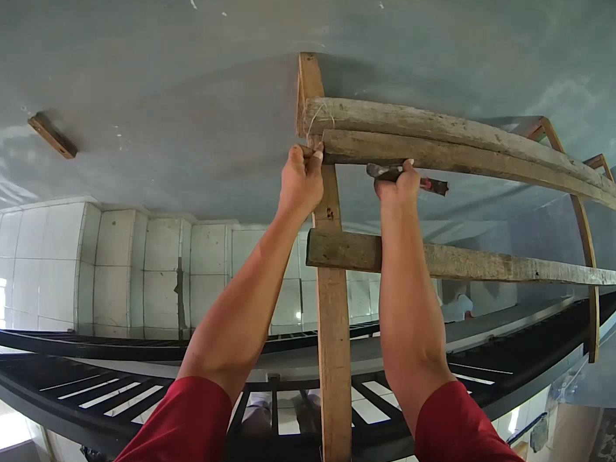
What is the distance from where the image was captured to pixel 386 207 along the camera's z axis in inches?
16.89

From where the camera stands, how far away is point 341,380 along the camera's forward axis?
15.27 inches

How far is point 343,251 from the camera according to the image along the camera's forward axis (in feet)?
1.38

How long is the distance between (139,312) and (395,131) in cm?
177.9

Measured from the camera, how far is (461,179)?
4.884 feet

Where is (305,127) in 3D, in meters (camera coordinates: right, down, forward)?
(-0.003, -0.201, 0.499)

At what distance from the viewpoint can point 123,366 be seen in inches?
31.77

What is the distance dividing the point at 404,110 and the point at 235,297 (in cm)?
49.7

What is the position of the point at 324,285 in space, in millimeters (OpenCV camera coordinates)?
(27, 90, 444)

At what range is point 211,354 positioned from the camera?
28.1 cm

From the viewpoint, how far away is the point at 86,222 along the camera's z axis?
129.6 cm

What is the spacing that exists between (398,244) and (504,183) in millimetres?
1747

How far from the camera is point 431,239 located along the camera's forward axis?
2.81 meters

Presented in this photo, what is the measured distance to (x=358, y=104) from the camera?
506mm

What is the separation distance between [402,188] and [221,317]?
341 mm

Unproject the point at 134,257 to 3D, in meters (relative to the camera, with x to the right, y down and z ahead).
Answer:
(-1.140, 0.175, 1.514)

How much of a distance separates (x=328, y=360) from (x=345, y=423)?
121 millimetres

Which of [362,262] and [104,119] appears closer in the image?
[362,262]

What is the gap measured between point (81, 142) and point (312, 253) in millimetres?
1074
